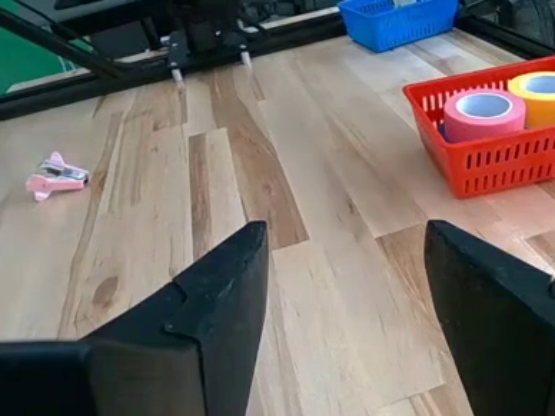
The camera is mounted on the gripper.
### How far the fingers are from the pink roll at pixel 482,110?
11.5 inches.

### How far the fingers are from the yellow roll at pixel 552,92?
13.1 inches.

### How far the fingers are from the red basket at pixel 489,165?
10.3 inches.

